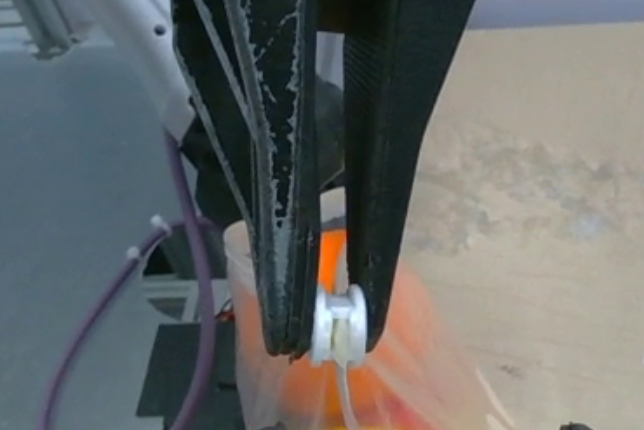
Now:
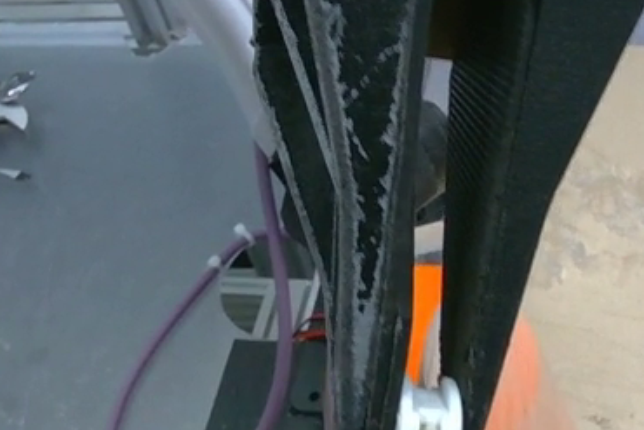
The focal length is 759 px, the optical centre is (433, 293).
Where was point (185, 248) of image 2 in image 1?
[102, 242]
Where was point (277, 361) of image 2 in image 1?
[201, 338]
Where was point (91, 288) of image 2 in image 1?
[10, 287]
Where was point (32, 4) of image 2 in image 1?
out of view
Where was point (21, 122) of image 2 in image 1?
out of view
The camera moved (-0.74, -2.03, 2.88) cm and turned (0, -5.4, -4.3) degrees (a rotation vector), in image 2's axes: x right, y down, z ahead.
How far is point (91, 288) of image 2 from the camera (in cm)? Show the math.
In image 1: (10, 287)
Lens distortion: small
Corrected for the turn = (10, 287) rotated by (0, 5.4, 4.3) degrees = (101, 260)
Disparity in y = 260 - 288 = -28 px
Pixels from centre = 260 - 293 = -33 px
Depth = (focal length · move down - pixels from centre · move ahead) / disparity = (759 · (-2.03) - (-33) · 2.88) / (-28) = (-1540.77 - (-95.04)) / (-28) = -1445.73 / (-28) = 51.6 cm
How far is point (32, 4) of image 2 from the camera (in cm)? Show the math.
In image 1: out of view, so can't triangulate
Depth by eye ≈ 76.0 cm
